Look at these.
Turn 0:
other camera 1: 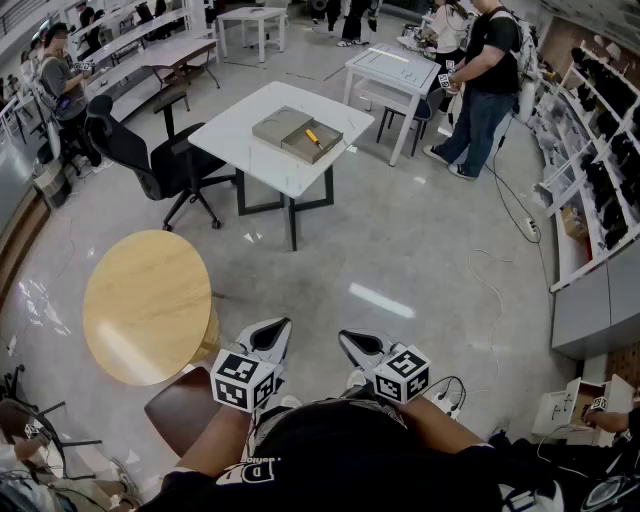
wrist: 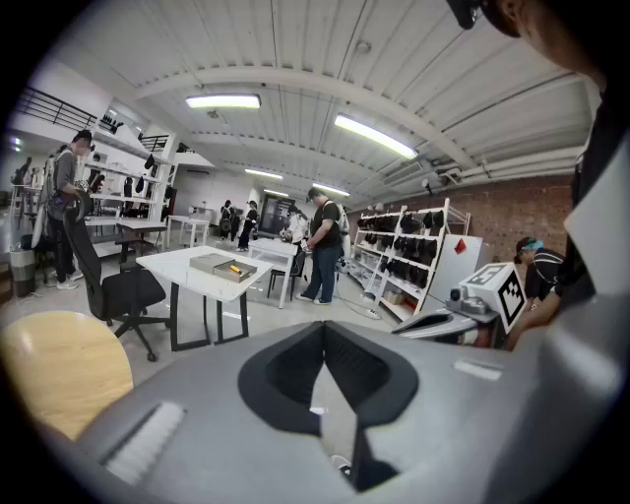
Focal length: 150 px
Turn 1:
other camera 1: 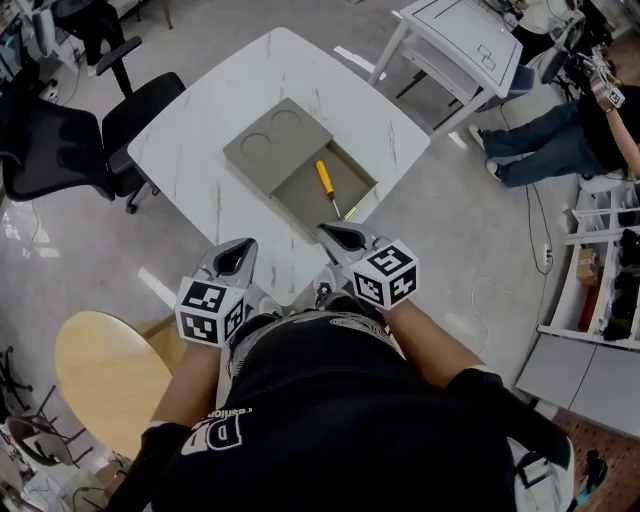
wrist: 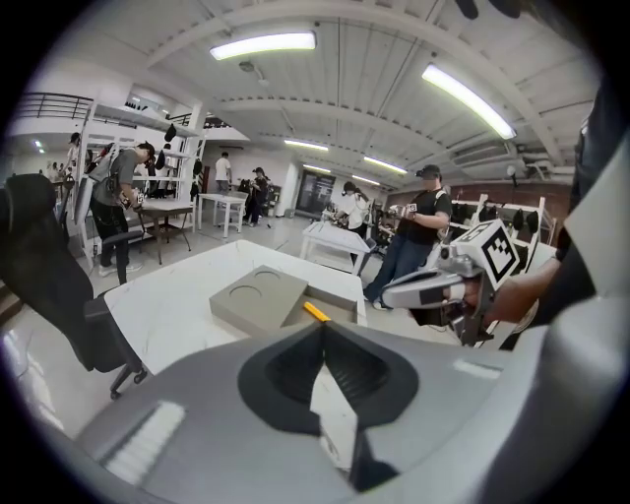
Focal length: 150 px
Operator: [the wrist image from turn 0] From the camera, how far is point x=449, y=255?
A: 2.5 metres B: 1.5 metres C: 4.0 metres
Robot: B: 1.5 metres
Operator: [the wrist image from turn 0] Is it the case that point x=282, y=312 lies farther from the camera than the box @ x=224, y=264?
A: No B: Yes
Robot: B: Yes
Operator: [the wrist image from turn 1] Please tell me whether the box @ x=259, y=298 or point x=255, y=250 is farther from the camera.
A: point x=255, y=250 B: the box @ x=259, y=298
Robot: A: point x=255, y=250
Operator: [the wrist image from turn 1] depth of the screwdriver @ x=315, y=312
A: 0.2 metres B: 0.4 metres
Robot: B: 0.4 metres
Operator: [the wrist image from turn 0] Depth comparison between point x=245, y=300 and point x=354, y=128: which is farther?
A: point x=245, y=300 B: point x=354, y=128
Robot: B: point x=354, y=128
